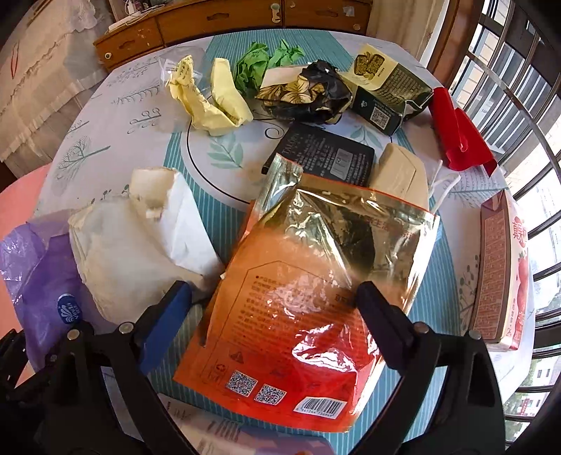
Prompt: distance from camera to pixel [295, 392]? Report lengths in m.
Response: Approximately 0.09 m

Prompt: From pixel [310, 144], how far is pixel [443, 188]? Report lengths in m.
Response: Approximately 0.14 m

Prompt: Which is further into the scene, pixel [253, 183] or pixel [361, 370]?
Response: Pixel [253, 183]

